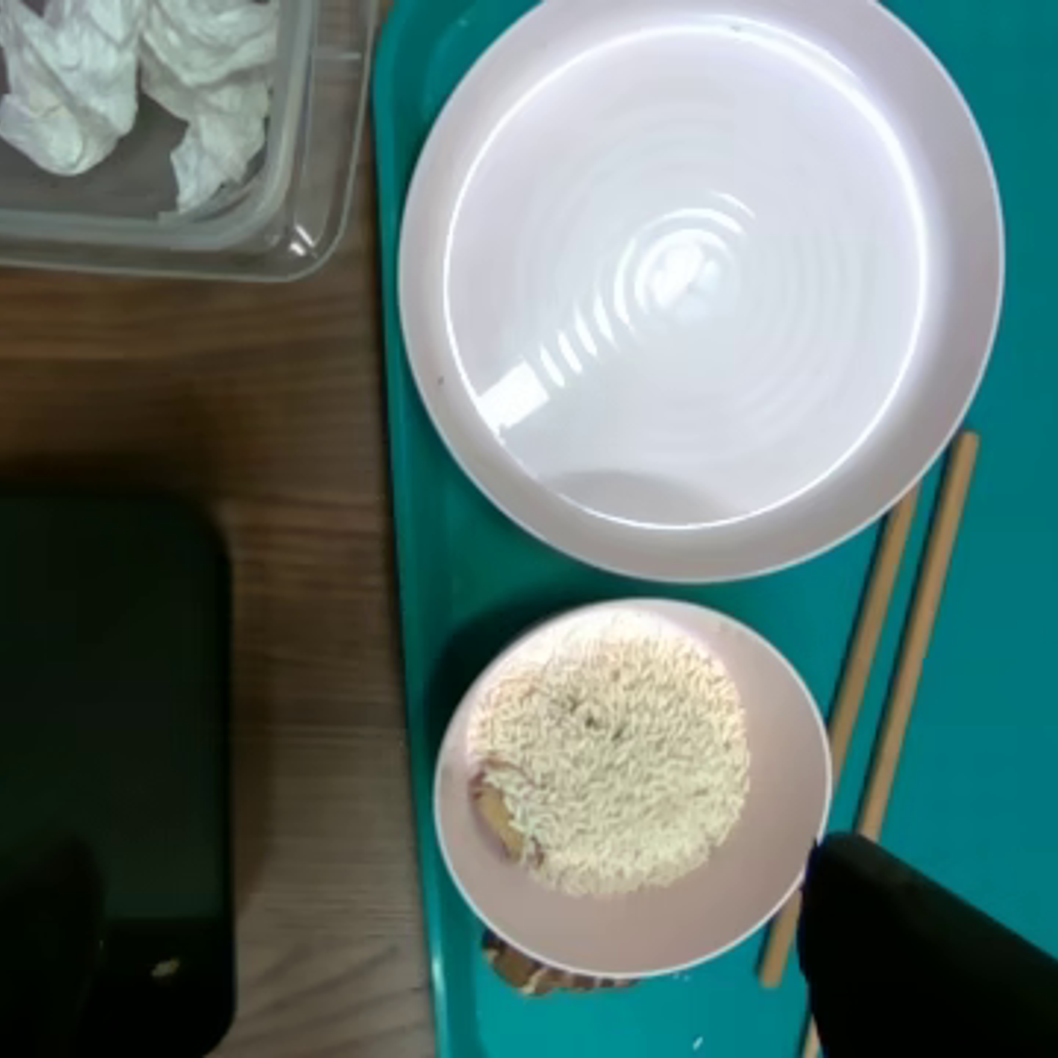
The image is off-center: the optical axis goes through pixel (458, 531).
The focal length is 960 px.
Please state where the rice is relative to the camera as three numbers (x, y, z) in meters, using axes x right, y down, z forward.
(0.050, 0.070, 0.312)
